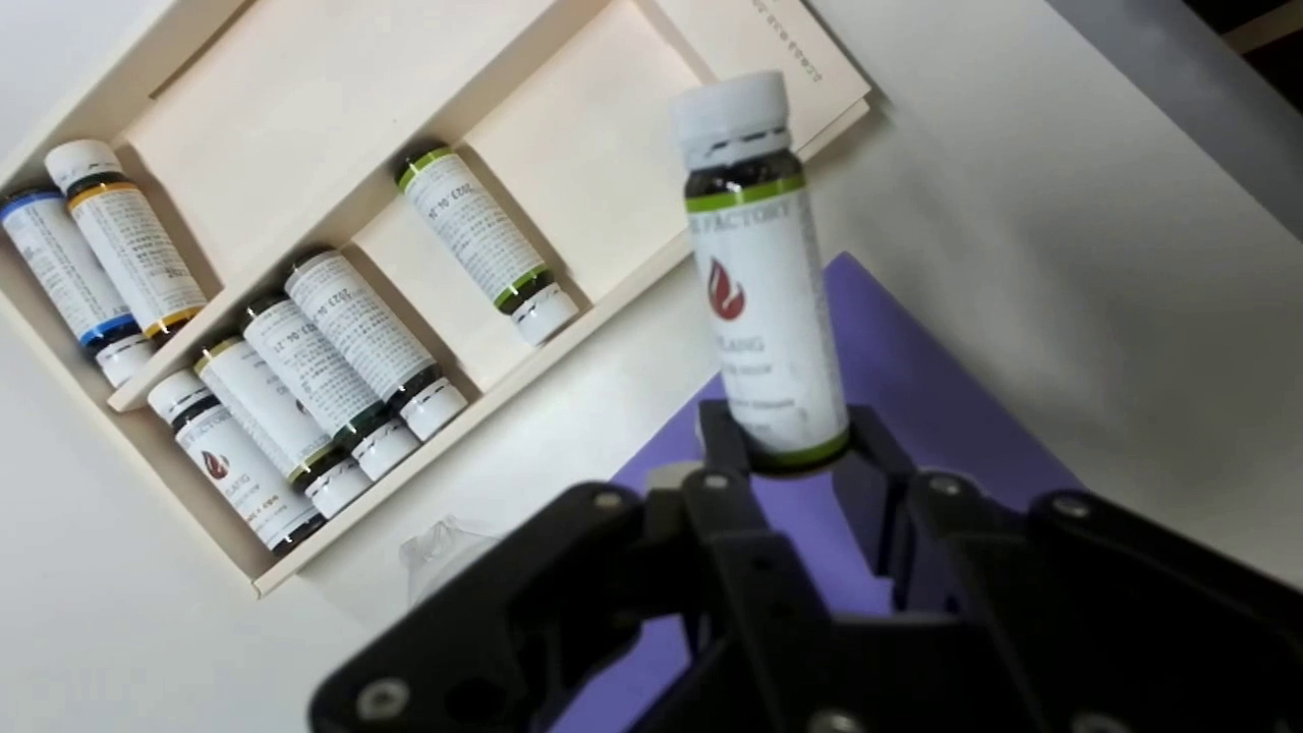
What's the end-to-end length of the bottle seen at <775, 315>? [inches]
3.0
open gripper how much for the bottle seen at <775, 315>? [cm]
2.3
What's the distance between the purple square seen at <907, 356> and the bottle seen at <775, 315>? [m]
0.149
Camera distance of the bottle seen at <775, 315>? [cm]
14.4
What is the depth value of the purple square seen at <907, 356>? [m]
0.276
